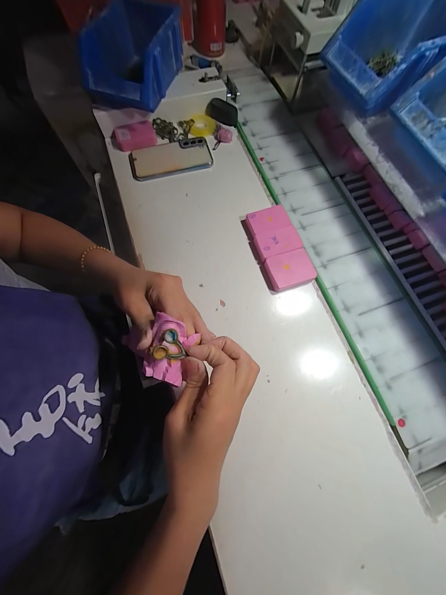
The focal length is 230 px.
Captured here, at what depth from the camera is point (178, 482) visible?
0.181m

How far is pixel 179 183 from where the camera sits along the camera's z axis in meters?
0.417

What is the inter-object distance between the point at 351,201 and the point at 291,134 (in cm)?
19.2

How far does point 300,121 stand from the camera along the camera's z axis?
490 mm

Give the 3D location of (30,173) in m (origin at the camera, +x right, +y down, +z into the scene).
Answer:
(-1.260, -0.809, 1.476)

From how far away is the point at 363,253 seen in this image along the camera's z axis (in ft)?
1.236

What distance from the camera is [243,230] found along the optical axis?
15.46 inches

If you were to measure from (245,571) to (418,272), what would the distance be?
0.483 m

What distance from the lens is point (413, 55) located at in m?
0.258

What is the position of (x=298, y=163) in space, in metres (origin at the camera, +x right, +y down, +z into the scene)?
(0.145, -0.259, 0.435)

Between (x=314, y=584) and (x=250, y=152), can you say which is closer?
(x=314, y=584)

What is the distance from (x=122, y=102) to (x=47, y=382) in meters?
0.457

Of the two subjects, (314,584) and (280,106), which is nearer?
(314,584)

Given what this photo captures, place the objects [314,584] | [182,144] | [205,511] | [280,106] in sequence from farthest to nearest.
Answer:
1. [280,106]
2. [182,144]
3. [314,584]
4. [205,511]

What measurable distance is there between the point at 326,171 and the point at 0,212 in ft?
1.715

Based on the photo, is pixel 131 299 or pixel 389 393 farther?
pixel 389 393

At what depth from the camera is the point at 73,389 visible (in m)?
0.248

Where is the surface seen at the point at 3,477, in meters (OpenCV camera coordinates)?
(-0.174, 0.143, 0.179)

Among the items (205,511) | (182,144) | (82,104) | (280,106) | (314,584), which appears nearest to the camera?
(205,511)

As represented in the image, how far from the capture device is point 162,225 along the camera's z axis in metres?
0.392

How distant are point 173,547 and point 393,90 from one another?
21.76 inches

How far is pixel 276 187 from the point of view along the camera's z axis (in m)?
0.414

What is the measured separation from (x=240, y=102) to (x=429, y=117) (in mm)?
360
